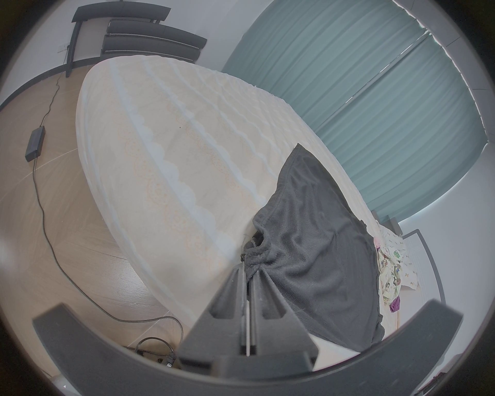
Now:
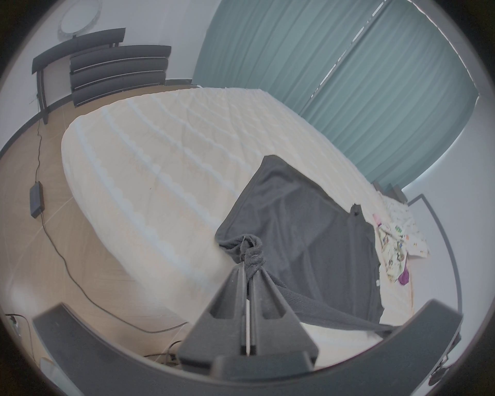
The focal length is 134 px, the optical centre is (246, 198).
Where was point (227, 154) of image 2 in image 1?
[260, 132]
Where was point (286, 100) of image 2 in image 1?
[304, 116]
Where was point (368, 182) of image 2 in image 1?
[369, 209]
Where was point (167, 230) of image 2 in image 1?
[190, 174]
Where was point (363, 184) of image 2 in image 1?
[365, 209]
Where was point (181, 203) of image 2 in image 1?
[212, 152]
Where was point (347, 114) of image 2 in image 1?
[359, 141]
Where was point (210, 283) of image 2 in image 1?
[236, 257]
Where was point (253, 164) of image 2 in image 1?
[282, 150]
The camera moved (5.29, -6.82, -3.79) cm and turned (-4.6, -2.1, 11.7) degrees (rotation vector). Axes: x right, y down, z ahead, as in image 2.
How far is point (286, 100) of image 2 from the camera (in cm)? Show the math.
Same point in image 1: (304, 116)
Lens distortion: too large to triangulate
Depth ≈ 130.6 cm
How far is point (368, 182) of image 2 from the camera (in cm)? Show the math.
Same point in image 1: (369, 209)
Lens distortion: too large to triangulate
Depth ≈ 101.5 cm
